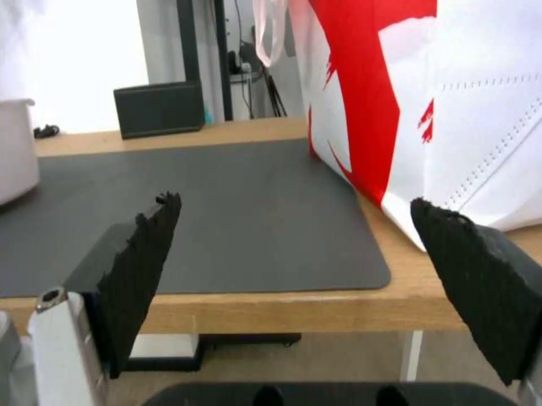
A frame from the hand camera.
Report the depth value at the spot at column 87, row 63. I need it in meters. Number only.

0.824

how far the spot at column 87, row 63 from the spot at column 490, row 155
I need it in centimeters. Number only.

99.8

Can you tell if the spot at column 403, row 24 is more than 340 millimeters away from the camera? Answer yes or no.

no

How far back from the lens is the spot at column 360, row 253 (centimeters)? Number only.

21.8

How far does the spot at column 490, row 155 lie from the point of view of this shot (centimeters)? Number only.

21.4

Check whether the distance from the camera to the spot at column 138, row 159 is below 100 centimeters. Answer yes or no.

yes

